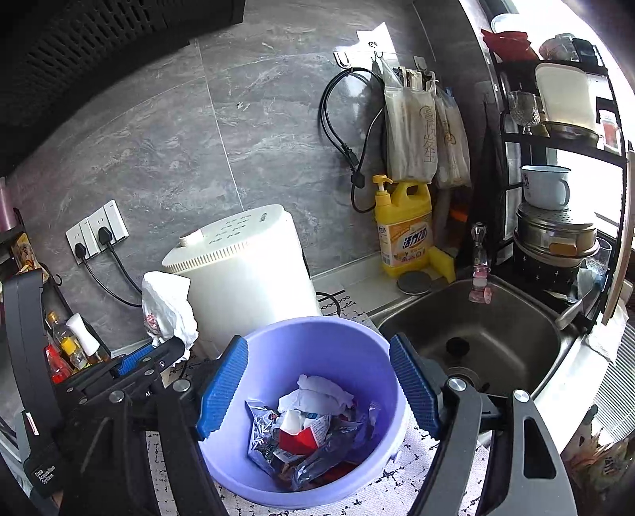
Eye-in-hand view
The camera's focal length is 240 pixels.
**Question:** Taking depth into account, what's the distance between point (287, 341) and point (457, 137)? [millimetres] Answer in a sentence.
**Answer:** I'd say 557 millimetres.

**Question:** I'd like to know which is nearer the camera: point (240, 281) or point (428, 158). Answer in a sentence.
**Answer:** It looks like point (240, 281) is nearer.

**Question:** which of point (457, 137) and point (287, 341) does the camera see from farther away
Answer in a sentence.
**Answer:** Point (457, 137), it's more distant.

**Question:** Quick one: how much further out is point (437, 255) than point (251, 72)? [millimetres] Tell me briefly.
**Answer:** 170 millimetres behind.

